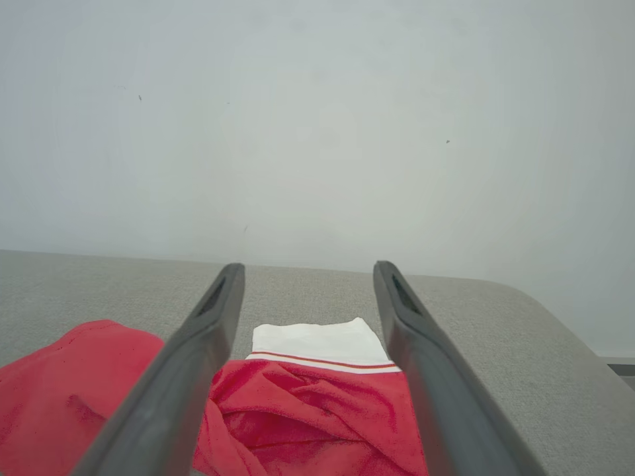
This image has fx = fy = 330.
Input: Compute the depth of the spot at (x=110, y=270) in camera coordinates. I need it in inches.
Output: 17.8 inches
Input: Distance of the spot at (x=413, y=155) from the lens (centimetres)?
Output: 61.9 centimetres
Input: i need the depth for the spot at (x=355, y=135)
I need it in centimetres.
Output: 61.4 centimetres
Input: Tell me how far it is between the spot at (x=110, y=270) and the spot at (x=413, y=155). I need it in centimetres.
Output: 54.0 centimetres
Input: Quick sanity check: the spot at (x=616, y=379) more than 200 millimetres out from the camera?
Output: Yes
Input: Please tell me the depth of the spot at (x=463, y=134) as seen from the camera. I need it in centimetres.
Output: 60.3 centimetres
